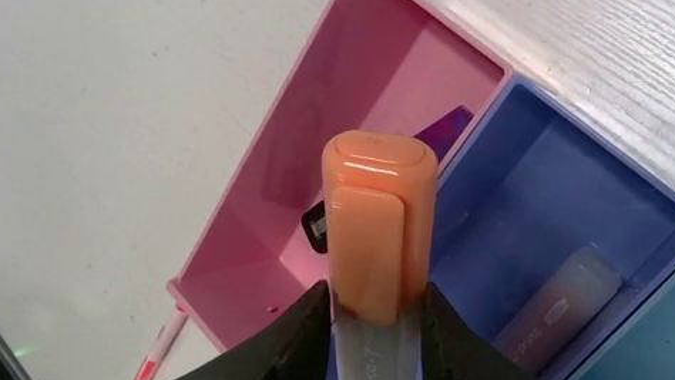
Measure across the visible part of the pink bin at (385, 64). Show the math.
Actual size ~ 17.6 cm
Edges: (201, 325), (436, 12)
Size in the image = sqrt((436 - 201)**2 + (325 - 12)**2) = 391 px
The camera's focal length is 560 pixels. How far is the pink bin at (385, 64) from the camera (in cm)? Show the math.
Distance = focal length * actual size / size in the image = 560 * 17.6 / 391 = 25.2 cm
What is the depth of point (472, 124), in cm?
18.2
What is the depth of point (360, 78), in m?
0.250
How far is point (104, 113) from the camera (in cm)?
37.6
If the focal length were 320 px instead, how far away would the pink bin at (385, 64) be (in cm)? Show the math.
Distance = focal length * actual size / size in the image = 320 * 17.6 / 391 = 14.4 cm
